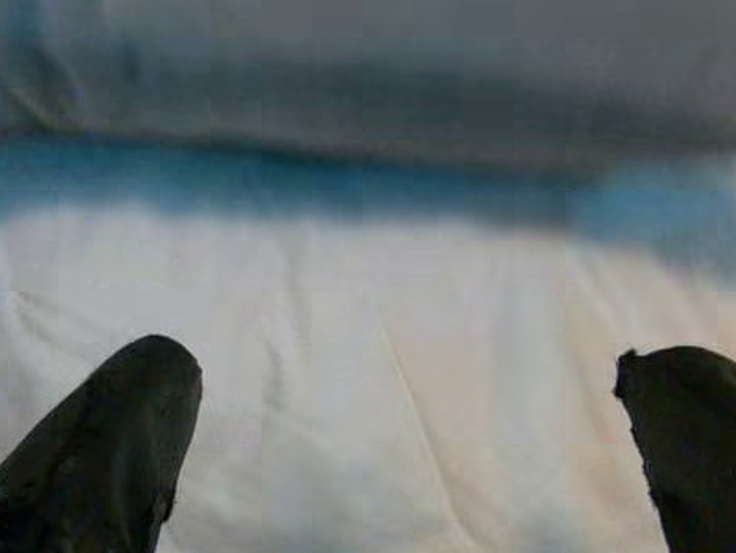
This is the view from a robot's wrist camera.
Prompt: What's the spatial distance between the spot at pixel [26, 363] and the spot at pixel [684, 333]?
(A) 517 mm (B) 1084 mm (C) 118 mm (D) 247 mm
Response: D

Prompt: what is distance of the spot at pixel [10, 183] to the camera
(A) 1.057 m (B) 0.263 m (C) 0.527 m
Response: B

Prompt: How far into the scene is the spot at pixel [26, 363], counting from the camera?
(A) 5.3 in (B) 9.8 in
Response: B

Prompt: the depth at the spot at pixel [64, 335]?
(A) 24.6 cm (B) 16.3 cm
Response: A

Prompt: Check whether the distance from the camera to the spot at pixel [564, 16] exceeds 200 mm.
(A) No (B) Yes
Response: A

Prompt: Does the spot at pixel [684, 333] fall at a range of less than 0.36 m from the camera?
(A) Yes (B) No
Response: A

